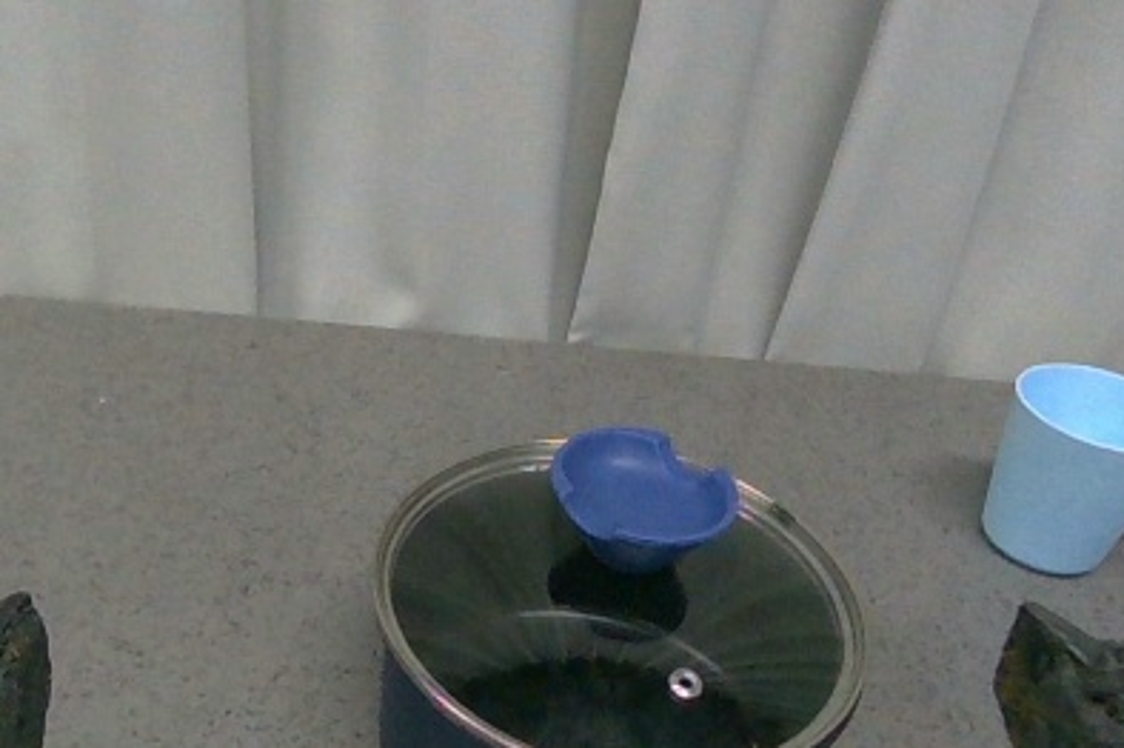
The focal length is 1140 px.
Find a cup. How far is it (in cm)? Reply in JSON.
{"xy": [1091, 441], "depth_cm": 51.3}
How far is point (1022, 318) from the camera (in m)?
0.700
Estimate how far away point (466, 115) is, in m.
0.640
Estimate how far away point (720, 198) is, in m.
0.664
